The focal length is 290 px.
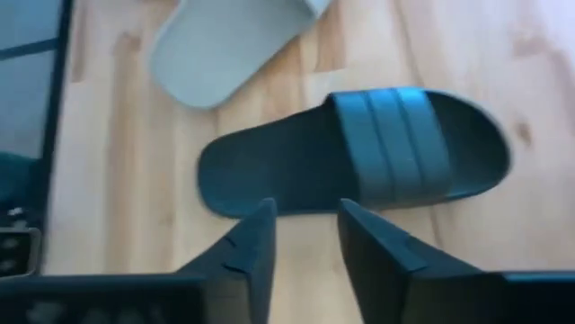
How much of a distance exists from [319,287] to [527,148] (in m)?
0.20

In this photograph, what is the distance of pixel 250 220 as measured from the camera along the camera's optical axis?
0.282 ft

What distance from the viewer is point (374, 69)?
274mm

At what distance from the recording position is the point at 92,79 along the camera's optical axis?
33.7 cm

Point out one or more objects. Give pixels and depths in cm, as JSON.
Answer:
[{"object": "mid-table black slide", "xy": [359, 162], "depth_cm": 19.2}]

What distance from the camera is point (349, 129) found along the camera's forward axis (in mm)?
201

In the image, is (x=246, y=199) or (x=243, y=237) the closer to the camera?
(x=243, y=237)

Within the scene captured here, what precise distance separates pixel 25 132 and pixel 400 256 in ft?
1.39

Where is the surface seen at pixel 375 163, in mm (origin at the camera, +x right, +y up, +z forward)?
(59, 0, 192)

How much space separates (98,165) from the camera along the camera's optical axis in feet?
0.99

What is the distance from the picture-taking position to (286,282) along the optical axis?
0.783ft

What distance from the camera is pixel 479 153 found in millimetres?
216

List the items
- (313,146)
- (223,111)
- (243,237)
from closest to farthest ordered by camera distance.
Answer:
(243,237) → (313,146) → (223,111)

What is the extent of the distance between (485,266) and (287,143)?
0.18 m

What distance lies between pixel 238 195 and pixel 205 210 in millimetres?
49

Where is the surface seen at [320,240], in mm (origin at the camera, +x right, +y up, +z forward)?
(28, -64, 242)

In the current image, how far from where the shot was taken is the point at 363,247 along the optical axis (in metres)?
0.08

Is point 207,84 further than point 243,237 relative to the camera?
Yes
